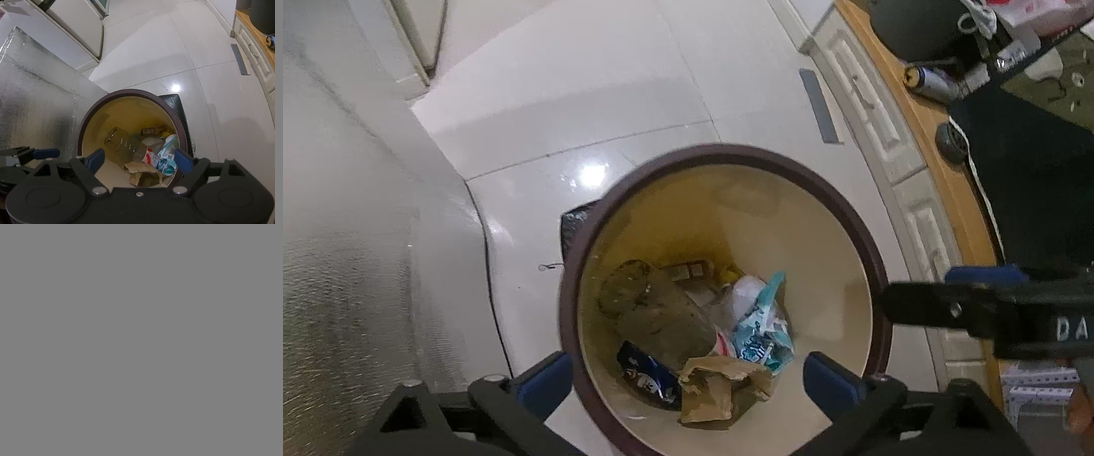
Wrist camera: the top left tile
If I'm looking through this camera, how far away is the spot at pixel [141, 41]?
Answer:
Its depth is about 977 millimetres.
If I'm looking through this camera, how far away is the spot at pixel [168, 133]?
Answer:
Its depth is about 423 millimetres.
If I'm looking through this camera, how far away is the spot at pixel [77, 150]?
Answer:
Its depth is about 295 millimetres.
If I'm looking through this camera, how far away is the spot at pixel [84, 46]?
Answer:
Its depth is about 896 millimetres.
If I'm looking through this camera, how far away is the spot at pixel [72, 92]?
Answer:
Its depth is about 561 millimetres.
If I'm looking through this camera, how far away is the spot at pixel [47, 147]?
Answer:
Its depth is about 382 millimetres.
